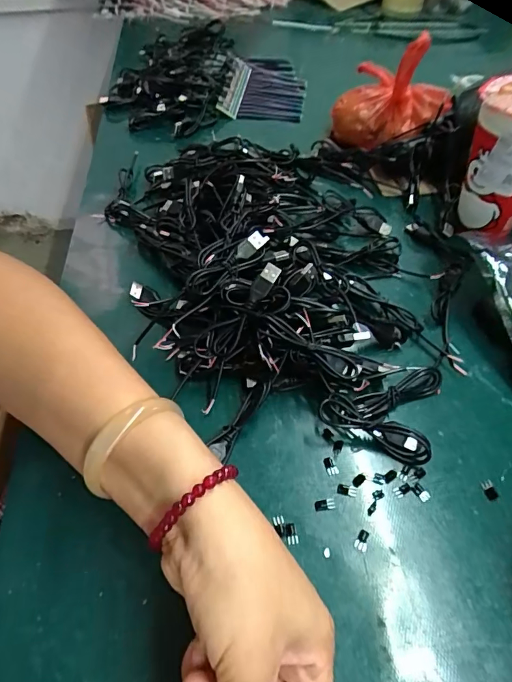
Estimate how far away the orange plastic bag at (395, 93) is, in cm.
54.9
